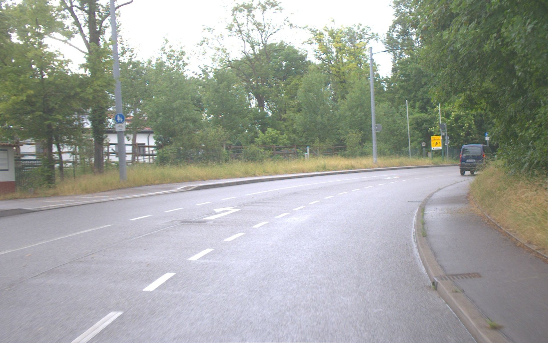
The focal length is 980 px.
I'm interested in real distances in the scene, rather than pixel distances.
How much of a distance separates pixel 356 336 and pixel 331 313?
3.58ft

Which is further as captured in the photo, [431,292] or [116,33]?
[116,33]

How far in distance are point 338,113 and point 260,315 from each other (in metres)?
70.7

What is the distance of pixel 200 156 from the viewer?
189 feet

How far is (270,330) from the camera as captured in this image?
8.47 meters

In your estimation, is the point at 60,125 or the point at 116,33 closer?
the point at 60,125

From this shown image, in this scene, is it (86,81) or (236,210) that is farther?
(86,81)

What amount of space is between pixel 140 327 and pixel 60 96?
28563 millimetres

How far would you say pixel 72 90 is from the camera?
3603cm

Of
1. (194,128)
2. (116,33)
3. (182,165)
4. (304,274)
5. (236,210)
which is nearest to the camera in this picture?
(304,274)

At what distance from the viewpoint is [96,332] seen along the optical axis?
814 cm

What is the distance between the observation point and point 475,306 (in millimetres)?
9076

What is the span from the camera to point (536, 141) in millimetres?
20722

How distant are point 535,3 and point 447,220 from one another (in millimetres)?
6450

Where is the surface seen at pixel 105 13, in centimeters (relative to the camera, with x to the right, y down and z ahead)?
(-760, -701, 4462)

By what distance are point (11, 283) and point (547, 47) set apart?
7914 millimetres

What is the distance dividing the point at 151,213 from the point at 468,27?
8843 millimetres

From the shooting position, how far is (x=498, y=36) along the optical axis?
1733cm

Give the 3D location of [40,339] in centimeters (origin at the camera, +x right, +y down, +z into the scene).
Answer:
(-184, 135, 778)

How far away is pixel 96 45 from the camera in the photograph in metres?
43.6

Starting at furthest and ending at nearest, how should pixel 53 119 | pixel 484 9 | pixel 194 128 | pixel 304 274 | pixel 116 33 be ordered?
1. pixel 194 128
2. pixel 116 33
3. pixel 53 119
4. pixel 484 9
5. pixel 304 274

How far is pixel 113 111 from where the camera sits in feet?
146

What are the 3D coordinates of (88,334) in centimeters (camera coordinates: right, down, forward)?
(-153, 137, 812)
